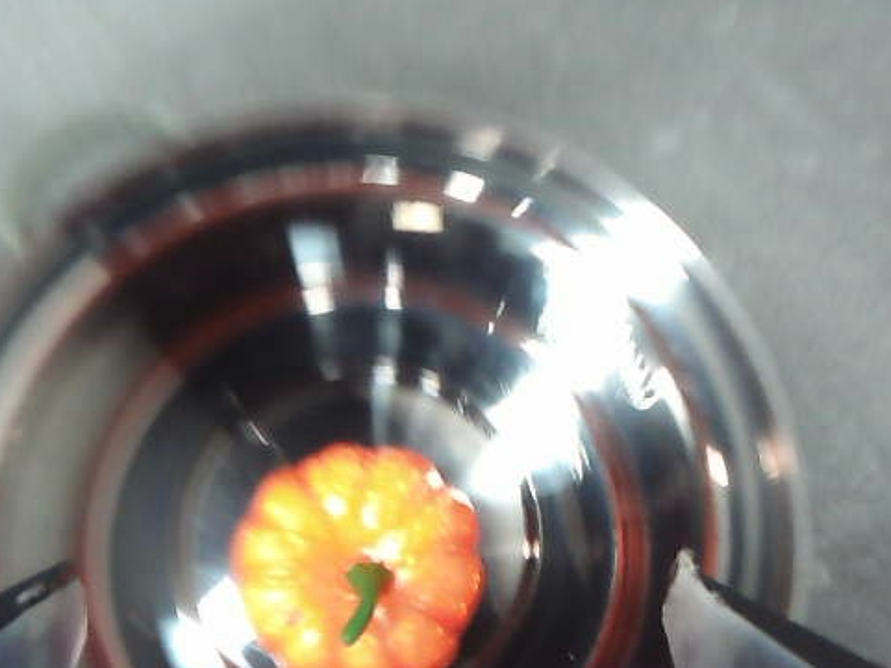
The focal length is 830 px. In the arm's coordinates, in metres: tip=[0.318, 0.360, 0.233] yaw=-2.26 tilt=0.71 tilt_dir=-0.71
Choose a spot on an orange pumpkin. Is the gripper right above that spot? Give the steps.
Orange pumpkin: pixel (358, 567)
Where the gripper would land: (362, 640)
Gap right in the picture ≈ -0.002 m
Gap up in the picture ≈ 0.021 m
Picture right, in the arm's axes = (cos(yaw), sin(yaw)) = (cos(-2.26), sin(-2.26)) = (-0.636, -0.772)
Picture up, in the arm's axes = (-sin(yaw), cos(yaw)) = (0.772, -0.636)
Move = gap right * picture right + gap up * picture up = -0.002 * (-0.636, -0.772) + 0.021 * (0.772, -0.636) = (0.017, -0.012) m
Target = tip + move = (0.318, 0.360) + (0.017, -0.012) = (0.335, 0.348) m
Length of the move = sqrt(0.017^2 + (-0.012)^2) = 0.021 m
Lined up (within 0.02 m)? 0.021 >= 0.02, so no
